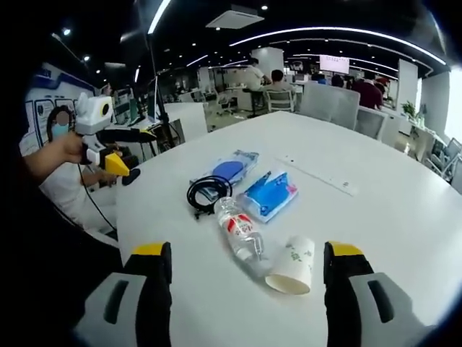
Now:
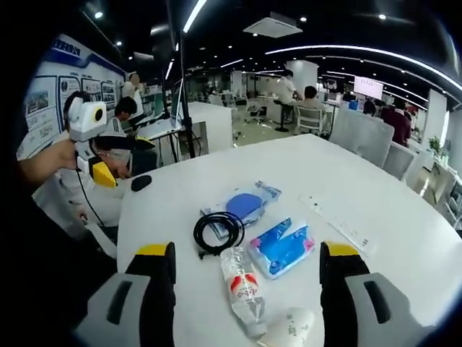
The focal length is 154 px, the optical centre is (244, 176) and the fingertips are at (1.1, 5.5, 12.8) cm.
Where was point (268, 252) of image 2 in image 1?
[256, 196]
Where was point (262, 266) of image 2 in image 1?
[253, 212]
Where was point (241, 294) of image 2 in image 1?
[238, 232]
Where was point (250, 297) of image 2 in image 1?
[247, 233]
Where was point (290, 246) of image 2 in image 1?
[275, 191]
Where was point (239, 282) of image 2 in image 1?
[234, 222]
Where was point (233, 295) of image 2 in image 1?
[231, 235]
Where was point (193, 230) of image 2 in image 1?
[186, 196]
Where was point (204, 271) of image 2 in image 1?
[201, 229]
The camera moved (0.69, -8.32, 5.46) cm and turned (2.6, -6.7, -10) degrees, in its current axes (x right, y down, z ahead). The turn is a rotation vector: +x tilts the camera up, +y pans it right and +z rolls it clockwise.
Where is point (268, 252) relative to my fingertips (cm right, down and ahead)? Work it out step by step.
In image 1: (256, 196)
Lens distortion: too large to triangulate
Estimated depth ≈ 27.6 cm
Right of the camera ≈ 4.7 cm
Down from the camera ≈ 15.2 cm
Offset = (right, down, depth) - fingertips = (4.7, 15.2, 27.6) - (1.1, 5.5, 12.8) = (3.6, 9.7, 14.8) cm
Is that point where the fingertips would close? no
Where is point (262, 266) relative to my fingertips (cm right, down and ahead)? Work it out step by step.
In image 1: (253, 212)
Lens distortion: too large to triangulate
Estimated depth ≈ 27.2 cm
Right of the camera ≈ 3.7 cm
Down from the camera ≈ 18.2 cm
Offset = (right, down, depth) - fingertips = (3.7, 18.2, 27.2) - (1.1, 5.5, 12.8) = (2.6, 12.7, 14.4) cm
Is that point where the fingertips would close? no
